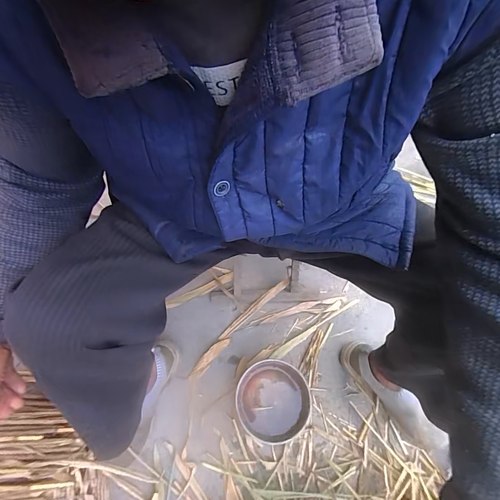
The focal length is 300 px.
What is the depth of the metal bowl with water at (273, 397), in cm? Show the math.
Opposite edges: (272, 359), (272, 445)
Real size ≈ 19.7 cm
Size in pixels = 445 - 359 = 86 px
Distance from the camera = focal length * real size / size in pixels = 300 * 19.7 / 86 = 68.7 cm
